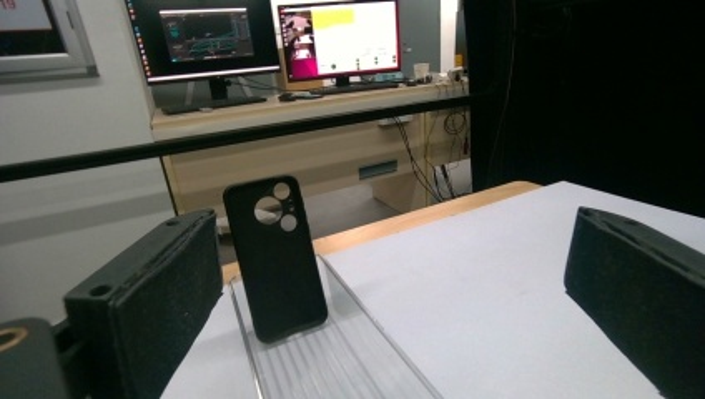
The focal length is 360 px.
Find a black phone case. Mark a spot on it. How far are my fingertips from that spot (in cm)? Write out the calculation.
Where the fingertips would meet: pixel (384, 222), depth ≈ 11.4 cm
Black phone case: pixel (265, 278), depth ≈ 37.1 cm
Ahead = object depth - fingertip depth = 37.1 - 11.4 = 25.7 cm
Right of the fingertips ≈ -10.0 cm
Down from the fingertips ≈ 7.4 cm
Total distance = sqrt(ahead^2 + right^2 + down^2) = sqrt(25.7^2 + (-10.0)^2 + 7.4^2) = 28.6 cm
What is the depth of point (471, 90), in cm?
152.7
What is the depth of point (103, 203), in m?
1.274
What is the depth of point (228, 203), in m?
0.359
